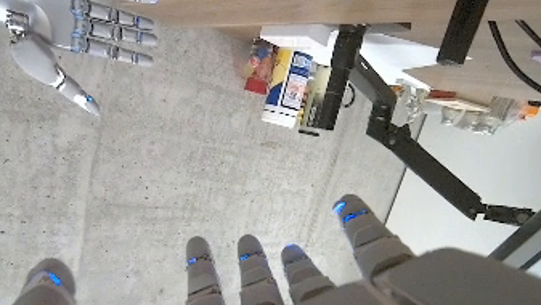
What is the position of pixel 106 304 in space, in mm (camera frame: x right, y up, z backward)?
(-528, -449, -1022)

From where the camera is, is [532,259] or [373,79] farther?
[373,79]

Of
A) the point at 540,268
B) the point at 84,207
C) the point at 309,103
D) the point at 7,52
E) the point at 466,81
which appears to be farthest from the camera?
the point at 309,103

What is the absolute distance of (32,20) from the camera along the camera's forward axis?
1.374ft

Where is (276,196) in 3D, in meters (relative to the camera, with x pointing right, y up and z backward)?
(0.017, -0.173, -1.518)

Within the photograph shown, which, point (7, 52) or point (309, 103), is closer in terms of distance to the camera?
point (7, 52)

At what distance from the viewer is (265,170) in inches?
56.80

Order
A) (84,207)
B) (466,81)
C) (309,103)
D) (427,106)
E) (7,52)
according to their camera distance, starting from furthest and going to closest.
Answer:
(427,106) > (309,103) > (466,81) > (84,207) > (7,52)

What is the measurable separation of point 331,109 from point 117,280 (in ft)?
2.614

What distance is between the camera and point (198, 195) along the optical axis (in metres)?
1.220

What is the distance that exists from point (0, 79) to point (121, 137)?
1.068 feet

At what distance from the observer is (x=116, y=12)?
49.5cm

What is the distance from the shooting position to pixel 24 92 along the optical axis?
78.4 centimetres

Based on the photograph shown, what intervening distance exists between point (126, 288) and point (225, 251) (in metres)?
0.428

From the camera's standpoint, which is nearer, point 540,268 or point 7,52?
point 540,268

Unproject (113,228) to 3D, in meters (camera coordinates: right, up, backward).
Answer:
(-0.481, -0.209, -1.001)

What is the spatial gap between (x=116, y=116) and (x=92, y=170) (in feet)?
0.517

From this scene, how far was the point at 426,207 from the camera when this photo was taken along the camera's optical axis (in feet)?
7.228

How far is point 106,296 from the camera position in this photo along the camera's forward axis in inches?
40.07

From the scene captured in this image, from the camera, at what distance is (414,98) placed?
1351 mm

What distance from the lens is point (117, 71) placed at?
951 millimetres

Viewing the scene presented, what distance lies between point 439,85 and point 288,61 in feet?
1.530

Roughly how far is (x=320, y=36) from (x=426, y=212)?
1664 millimetres
